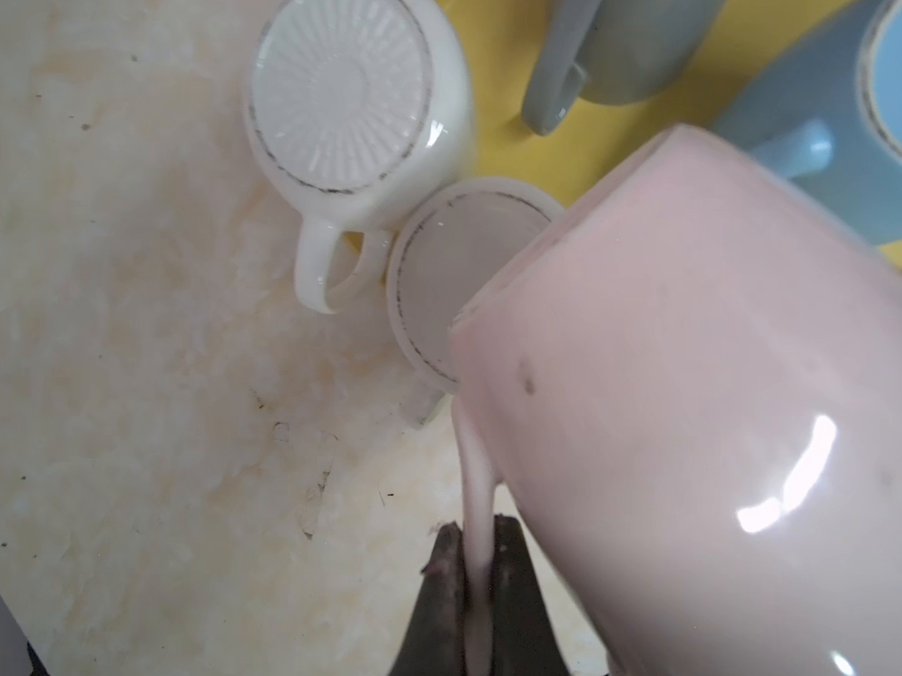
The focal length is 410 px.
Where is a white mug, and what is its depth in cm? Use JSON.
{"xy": [356, 97], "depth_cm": 15.5}
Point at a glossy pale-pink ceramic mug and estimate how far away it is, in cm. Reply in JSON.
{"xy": [780, 475], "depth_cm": 5.0}
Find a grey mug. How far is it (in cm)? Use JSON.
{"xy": [636, 12], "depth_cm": 15.4}
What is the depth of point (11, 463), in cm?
31.7
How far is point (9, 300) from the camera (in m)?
0.307
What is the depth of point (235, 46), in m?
0.259
